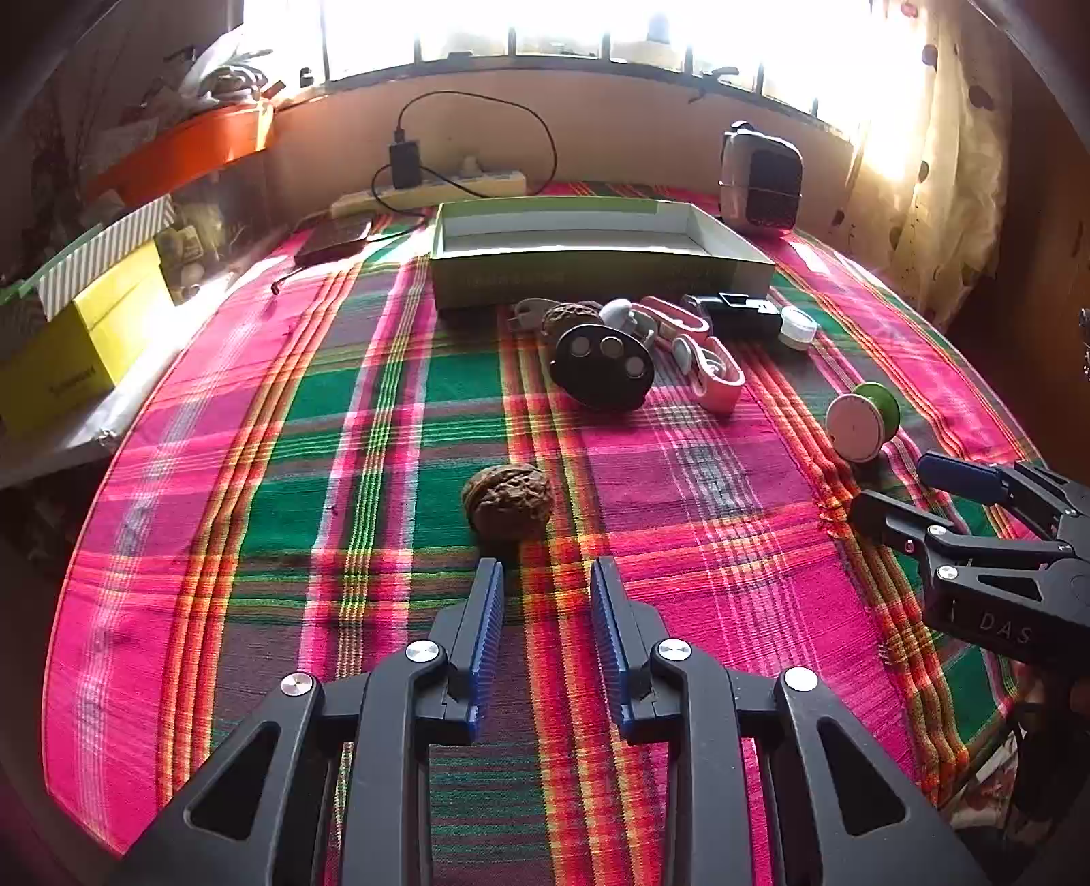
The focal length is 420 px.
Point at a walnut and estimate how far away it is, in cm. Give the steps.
Location: (505, 499)
Edges: (465, 511), (551, 494)
Size in pixels = √((551 − 465)² + (511 − 494)²) = 88 px
Physical size ≈ 2.8 cm
Depth = focal length × physical size ÷ size in pixels = 420 × 2.8 ÷ 88 = 13.4 cm
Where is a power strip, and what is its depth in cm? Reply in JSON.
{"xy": [433, 192], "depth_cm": 43.5}
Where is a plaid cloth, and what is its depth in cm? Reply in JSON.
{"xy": [278, 521], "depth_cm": 14.3}
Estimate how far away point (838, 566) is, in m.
0.132
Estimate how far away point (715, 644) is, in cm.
11.6
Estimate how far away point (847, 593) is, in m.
0.123
